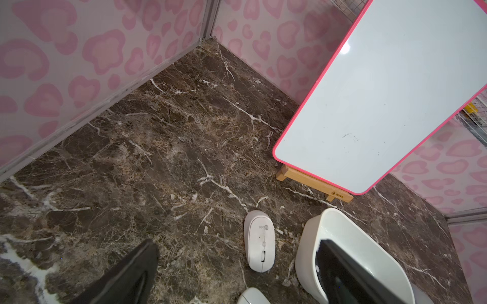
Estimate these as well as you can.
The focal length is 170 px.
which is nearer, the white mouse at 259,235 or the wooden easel white mouse
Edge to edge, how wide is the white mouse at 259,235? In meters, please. 0.058
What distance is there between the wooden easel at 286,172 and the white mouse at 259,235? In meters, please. 0.135
